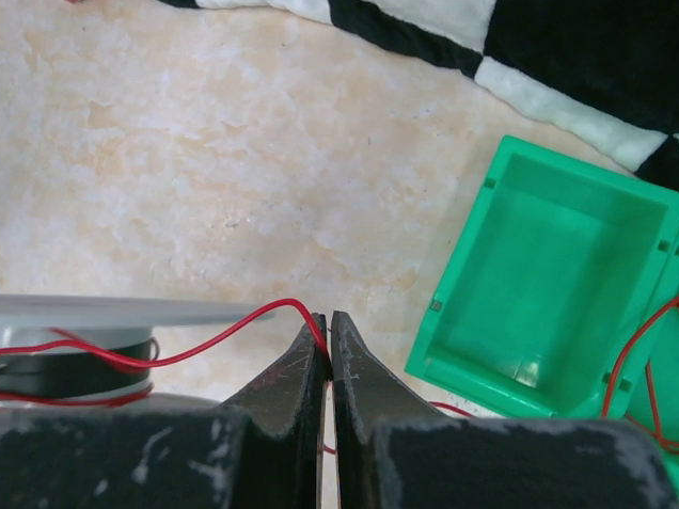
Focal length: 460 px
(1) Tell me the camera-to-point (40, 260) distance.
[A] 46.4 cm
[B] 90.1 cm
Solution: A
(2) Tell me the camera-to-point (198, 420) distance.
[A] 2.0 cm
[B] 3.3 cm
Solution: B
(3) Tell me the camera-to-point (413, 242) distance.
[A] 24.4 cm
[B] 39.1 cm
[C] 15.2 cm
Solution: B
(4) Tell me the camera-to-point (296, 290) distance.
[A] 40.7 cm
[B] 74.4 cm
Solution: A
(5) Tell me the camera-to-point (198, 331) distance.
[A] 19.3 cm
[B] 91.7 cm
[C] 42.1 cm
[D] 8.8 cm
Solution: C
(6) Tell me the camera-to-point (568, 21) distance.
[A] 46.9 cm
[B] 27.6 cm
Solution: B
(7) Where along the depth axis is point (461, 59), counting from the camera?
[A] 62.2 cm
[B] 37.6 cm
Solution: B
